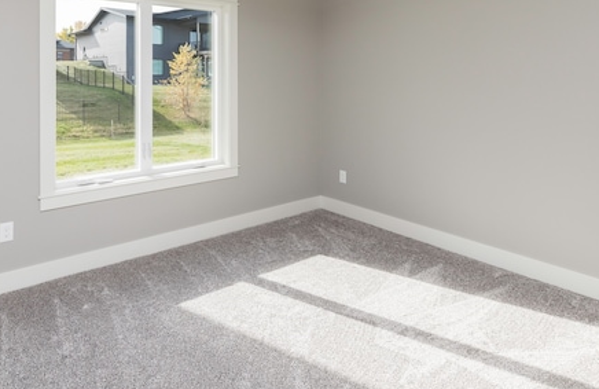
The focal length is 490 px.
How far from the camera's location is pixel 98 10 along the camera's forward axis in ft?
10.6

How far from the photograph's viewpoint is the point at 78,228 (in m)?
3.24

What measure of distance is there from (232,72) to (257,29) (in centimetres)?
47

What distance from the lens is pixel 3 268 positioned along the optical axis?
2.90 m

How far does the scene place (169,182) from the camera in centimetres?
373

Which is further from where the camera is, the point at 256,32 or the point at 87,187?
the point at 256,32

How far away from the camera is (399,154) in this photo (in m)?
4.28

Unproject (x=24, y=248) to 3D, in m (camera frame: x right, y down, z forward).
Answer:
(-1.76, 0.35, 2.98)

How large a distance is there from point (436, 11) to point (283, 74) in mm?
1382

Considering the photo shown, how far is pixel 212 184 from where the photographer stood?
4059 millimetres

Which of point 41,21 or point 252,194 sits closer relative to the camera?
point 41,21

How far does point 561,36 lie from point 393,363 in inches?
89.7

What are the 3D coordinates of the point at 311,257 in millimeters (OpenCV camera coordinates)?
(76, 468, 3740)

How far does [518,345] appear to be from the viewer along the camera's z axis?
2639 millimetres

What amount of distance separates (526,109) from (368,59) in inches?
56.3

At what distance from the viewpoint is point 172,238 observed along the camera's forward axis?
380cm

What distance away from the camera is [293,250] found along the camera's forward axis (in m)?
3.87

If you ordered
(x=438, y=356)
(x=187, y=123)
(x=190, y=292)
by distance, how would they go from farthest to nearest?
(x=187, y=123) → (x=190, y=292) → (x=438, y=356)

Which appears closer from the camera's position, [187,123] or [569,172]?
[569,172]

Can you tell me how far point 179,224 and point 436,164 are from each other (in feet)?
6.89

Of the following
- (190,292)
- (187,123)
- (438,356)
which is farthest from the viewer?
(187,123)

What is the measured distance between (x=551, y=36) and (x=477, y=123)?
0.74 meters

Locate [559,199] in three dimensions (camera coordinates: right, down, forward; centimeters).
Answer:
(165, 3, 336)
